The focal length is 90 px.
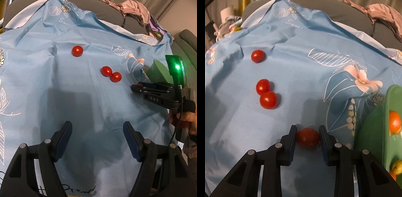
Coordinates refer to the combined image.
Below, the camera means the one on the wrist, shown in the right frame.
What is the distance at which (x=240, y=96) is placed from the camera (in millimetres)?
145

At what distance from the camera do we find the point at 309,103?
15.0cm

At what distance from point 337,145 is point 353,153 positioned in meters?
0.018

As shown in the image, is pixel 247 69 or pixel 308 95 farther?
pixel 247 69

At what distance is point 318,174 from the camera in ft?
0.301

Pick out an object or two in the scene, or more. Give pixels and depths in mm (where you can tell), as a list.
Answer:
- tomato [308, 138]: 101 mm
- green bowl [378, 124]

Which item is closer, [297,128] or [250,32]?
[297,128]

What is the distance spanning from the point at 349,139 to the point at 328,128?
0.123ft

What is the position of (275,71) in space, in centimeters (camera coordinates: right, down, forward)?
(-5.7, -5.6, 18.0)

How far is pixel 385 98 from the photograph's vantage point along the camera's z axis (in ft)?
0.240

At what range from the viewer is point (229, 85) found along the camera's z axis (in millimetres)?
155

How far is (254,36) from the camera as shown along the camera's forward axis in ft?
0.866

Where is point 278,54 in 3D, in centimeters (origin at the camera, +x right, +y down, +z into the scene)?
(-5.8, -9.9, 18.9)

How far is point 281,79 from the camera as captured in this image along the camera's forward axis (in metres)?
0.171

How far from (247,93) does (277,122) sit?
0.270 ft

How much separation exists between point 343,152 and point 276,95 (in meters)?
0.130

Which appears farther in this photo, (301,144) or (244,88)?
(244,88)

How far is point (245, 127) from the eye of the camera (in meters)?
0.120
